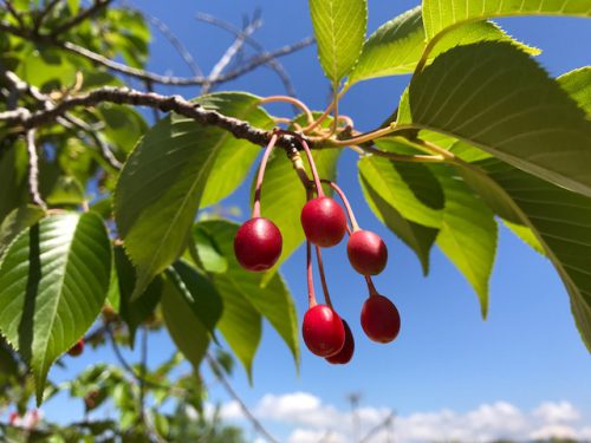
**Question:** Check whether the distance from the camera to the cluster of cherries located at (322, 236) is below 0.07 metres. Yes or no?
**Answer:** no

**Question:** Depth to the cherry stem located at (262, 175), please. Measure in m. Tell me briefly.
**Answer:** 0.192 metres.

**Question:** How far away does the red cherry located at (258, 245) sit from the point where this was shot? Measure in m. Answer in a sentence.
**Answer:** It's roughly 0.160 metres from the lens.

**Question:** Depth estimate for the green leaf located at (176, 182), please. Measure in m. Answer in a sentence.
**Answer:** The camera is 0.204 metres from the green leaf located at (176, 182).

**Question:** Let me know the depth of point (519, 189). Measure in m. Tell me briefly.
**Answer:** Roughly 0.193 metres from the viewpoint.

